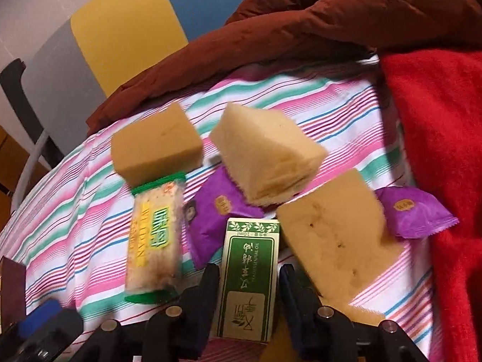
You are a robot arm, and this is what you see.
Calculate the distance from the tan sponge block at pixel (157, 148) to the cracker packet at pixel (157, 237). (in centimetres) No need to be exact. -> ~7 centimetres
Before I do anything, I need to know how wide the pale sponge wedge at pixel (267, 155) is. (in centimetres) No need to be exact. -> About 8 centimetres across.
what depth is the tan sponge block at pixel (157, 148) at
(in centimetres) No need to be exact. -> Roughly 17 centimetres from the viewpoint.
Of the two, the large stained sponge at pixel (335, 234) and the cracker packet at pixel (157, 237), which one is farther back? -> The cracker packet is further.
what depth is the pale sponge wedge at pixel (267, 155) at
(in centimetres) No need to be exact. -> It's 12 centimetres away.
